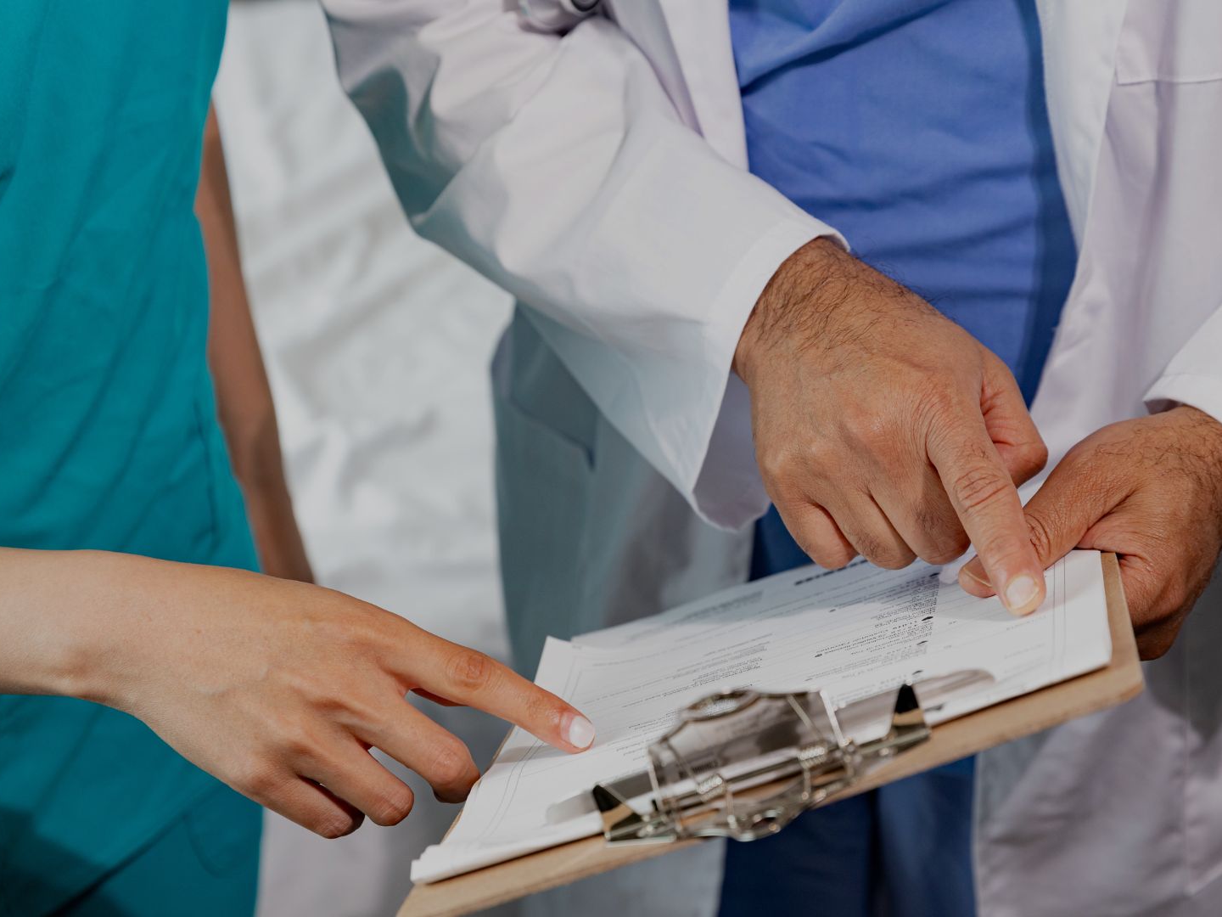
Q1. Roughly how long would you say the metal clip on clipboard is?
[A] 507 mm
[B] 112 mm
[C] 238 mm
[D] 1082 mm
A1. [B] 112 mm

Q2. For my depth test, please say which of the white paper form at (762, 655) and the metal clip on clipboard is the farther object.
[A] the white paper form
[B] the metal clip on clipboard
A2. [A] the white paper form

